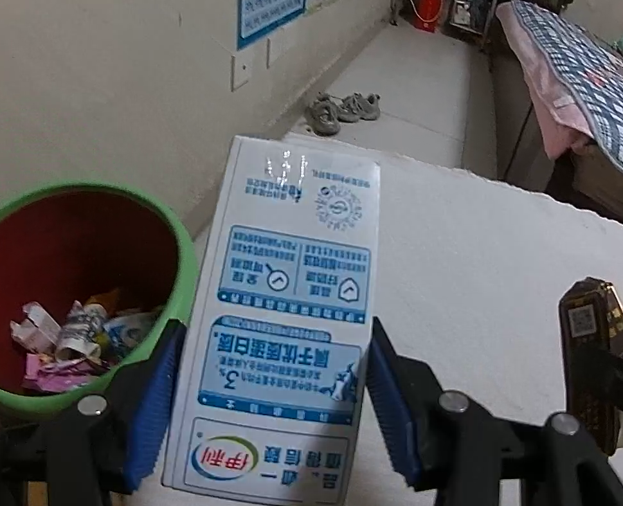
Input: How much larger is the depth of the white table @ (489, 274) than that of the cigarette pack @ (582, 323)?
Output: 24.4 centimetres
Input: Distance from camera to the bed @ (598, 80) minus distance to the surface at (47, 110): what is it?
Output: 45.1 centimetres
Input: I'd like the distance from the camera to the surface at (146, 244).
Output: 37.9 centimetres
